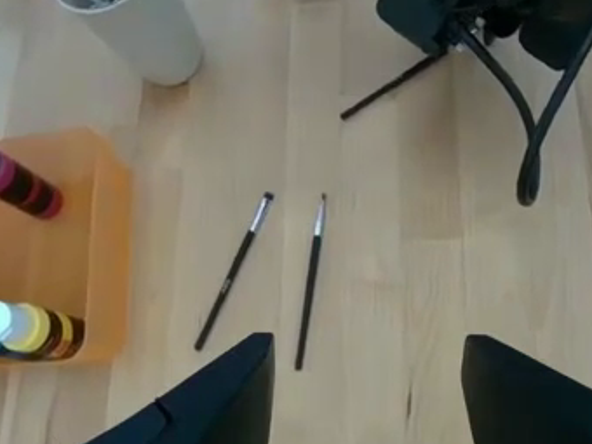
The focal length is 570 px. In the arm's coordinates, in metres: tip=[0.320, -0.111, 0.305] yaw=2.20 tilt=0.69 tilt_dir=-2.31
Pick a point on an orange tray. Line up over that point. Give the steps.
Orange tray: at (101, 239)
Spot straight below the gripper: (401, 425)
Error right in the picture: about -0.219 m
Error up in the picture: about 0.134 m
Picture right, in the arm's axes = (cos(yaw), sin(yaw)) = (cos(2.20), sin(2.20)) = (-0.589, 0.808)
Picture up, in the arm's axes = (-sin(yaw), cos(yaw)) = (-0.808, -0.589)
Move = error right * picture right + error up * picture up = -0.219 * (-0.589, 0.808) + 0.134 * (-0.808, -0.589) = (0.021, -0.256) m
Target = tip + move = (0.320, -0.111) + (0.021, -0.256) = (0.341, -0.367) m
Length of the move = sqrt(0.021^2 + (-0.256)^2) = 0.257 m
Already lined up (within 0.02 m)? 0.257 >= 0.02, so no
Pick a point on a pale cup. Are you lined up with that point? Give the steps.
Pale cup: at (129, 11)
Spot straight below the gripper: (401, 425)
Error right in the picture: about -0.178 m
Error up in the picture: about 0.282 m
Picture right, in the arm's axes = (cos(yaw), sin(yaw)) = (cos(2.20), sin(2.20)) = (-0.589, 0.808)
Picture up, in the arm's axes = (-sin(yaw), cos(yaw)) = (-0.808, -0.589)
Move = error right * picture right + error up * picture up = -0.178 * (-0.589, 0.808) + 0.282 * (-0.808, -0.589) = (-0.123, -0.310) m
Target = tip + move = (0.320, -0.111) + (-0.123, -0.310) = (0.197, -0.421) m
Length of the move = sqrt((-0.123)^2 + (-0.310)^2) = 0.334 m
Lined up (within 0.02 m)? 0.334 >= 0.02, so no
